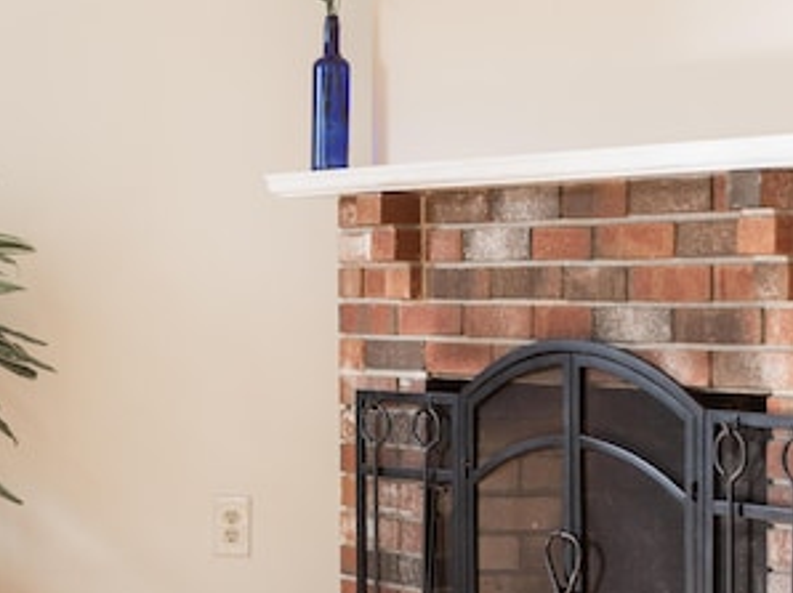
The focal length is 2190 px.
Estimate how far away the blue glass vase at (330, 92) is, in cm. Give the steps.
Endpoints: (333, 13), (330, 170)
True span ≈ 29.7 cm
Apparent span = sqrt((333 - 330)^2 + (170 - 13)^2) = 157 px
Depth = focal length * true span / apparent span = 2190 * 29.7 / 157 = 414.3 cm
